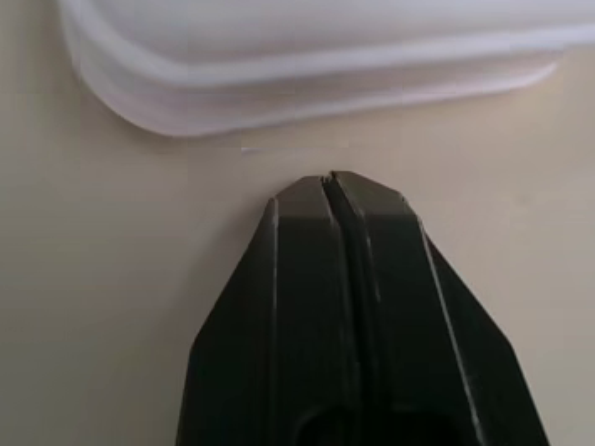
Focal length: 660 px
(1) Give me the range from the camera to the spot at pixel (155, 49).
Solution: The range from the camera to the spot at pixel (155, 49) is 7.6 centimetres.
(2) What's the distance to the spot at pixel (294, 47) from the camera position?
Solution: The picture puts the spot at pixel (294, 47) at a depth of 8.0 centimetres.
(3) Give me the depth of the spot at pixel (196, 181).
Solution: The distance between the lens and the spot at pixel (196, 181) is 9.6 centimetres.
(4) In three-dimensional space, how far apart are the spot at pixel (294, 47) and the spot at pixel (155, 49)?
Solution: The 3D distance between the spot at pixel (294, 47) and the spot at pixel (155, 49) comes to 1.7 centimetres.
